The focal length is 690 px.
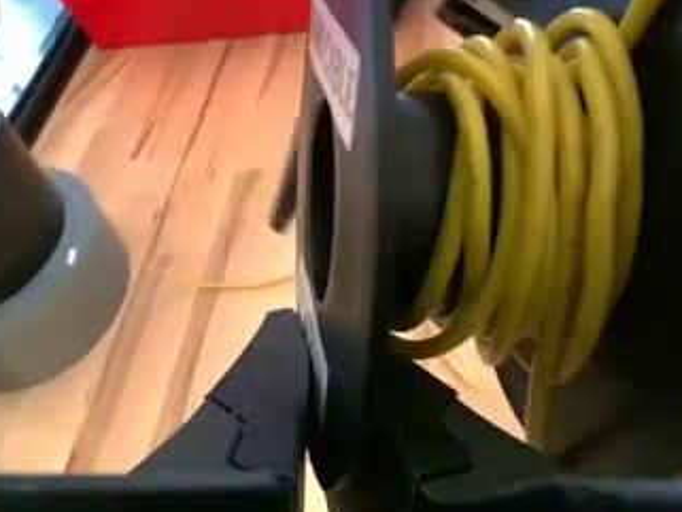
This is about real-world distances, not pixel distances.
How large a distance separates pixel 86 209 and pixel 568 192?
0.341m

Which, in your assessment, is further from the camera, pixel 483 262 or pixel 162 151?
pixel 162 151

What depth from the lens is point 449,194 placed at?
10.1 cm

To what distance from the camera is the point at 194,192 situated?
1.482 ft

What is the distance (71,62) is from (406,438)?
1.963 feet

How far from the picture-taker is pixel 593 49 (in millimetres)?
104

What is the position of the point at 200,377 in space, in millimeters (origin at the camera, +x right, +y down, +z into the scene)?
(-75, 64, 360)

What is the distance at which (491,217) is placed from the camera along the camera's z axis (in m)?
0.102

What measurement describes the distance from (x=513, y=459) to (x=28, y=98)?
0.562 metres

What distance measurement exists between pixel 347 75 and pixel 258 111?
42.0 cm

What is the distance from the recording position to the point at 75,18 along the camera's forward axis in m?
0.596

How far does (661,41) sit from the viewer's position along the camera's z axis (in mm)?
101

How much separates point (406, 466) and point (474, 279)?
4.4 centimetres

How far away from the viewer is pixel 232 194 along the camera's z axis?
44.3cm

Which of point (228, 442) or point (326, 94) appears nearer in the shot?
point (228, 442)

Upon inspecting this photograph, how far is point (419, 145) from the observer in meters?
0.102

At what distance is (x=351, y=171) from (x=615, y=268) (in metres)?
0.045

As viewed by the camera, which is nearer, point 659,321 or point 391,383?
point 391,383

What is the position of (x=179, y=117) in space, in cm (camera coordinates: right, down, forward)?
(-12.3, -10.5, 50.7)

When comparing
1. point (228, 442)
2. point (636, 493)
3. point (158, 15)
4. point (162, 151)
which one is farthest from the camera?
point (158, 15)

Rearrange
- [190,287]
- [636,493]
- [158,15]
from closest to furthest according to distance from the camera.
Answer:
[636,493] → [190,287] → [158,15]

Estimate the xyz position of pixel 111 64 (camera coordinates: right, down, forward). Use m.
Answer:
(-0.201, -0.167, 0.573)

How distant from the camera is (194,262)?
41.1 cm
